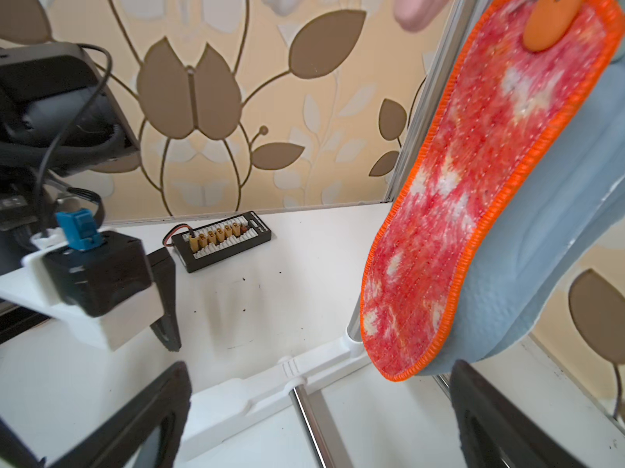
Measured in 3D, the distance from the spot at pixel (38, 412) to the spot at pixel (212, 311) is 16.9 cm.
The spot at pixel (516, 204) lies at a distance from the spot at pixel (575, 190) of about 2.3 cm.
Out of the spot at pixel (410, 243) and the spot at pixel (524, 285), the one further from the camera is the spot at pixel (410, 243).
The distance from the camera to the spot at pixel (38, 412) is 25.1 cm.
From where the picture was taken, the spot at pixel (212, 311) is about 35.4 cm away.
